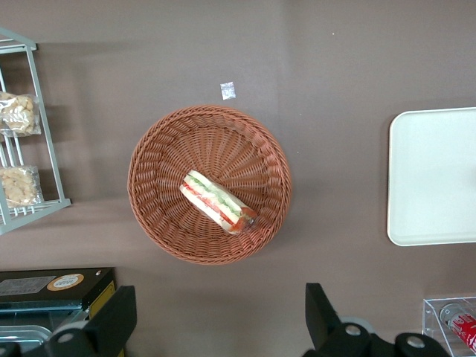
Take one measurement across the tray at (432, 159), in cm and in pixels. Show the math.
True size ≈ 26.0 cm
Edges: (431, 110), (431, 243)
Size in the image = 243 - 110 = 133 px
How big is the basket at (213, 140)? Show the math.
True size ≈ 29.2 cm
Edges: (151, 126), (267, 242)
Size in the image = sqrt((267 - 151)^2 + (242 - 126)^2) = 164 px
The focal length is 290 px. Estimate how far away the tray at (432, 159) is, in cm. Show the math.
Distance = focal length * true size / size in the image = 290 * 26.0 / 133 = 56.7 cm
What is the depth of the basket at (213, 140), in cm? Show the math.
Distance = focal length * true size / size in the image = 290 * 29.2 / 164 = 51.6 cm
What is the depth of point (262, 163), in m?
0.547
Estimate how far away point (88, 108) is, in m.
0.555
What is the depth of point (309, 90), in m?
0.537
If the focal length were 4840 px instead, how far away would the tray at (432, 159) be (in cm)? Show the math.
Distance = focal length * true size / size in the image = 4840 * 26.0 / 133 = 946.2 cm
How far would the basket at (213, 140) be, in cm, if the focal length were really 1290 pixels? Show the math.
Distance = focal length * true size / size in the image = 1290 * 29.2 / 164 = 229.7 cm
